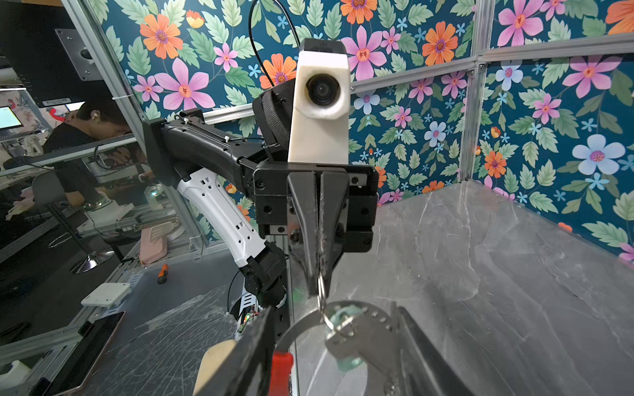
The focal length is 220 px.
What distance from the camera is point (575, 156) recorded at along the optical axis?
54.3 centimetres

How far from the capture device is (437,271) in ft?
1.749

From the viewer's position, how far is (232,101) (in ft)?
2.086

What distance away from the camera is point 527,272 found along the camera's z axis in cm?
48.9

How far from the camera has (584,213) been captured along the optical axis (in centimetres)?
54.7

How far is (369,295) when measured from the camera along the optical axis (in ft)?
1.676

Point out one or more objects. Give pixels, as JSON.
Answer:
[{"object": "small split ring", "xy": [321, 297]}, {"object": "silver key", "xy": [357, 342]}]

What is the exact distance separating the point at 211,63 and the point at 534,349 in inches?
35.27

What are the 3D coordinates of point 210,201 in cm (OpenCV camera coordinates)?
(-23.1, 1.9, 42.0)

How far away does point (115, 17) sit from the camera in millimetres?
512

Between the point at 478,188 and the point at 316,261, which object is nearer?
the point at 316,261

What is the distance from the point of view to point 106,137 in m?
0.673

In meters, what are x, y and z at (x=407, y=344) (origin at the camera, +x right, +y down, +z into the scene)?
(0.023, 0.044, 0.068)

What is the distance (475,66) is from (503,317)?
69.3 cm

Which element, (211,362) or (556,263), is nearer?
(211,362)

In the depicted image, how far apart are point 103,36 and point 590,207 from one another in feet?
3.975

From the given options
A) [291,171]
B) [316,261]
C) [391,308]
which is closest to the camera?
[316,261]

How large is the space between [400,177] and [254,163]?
675 mm
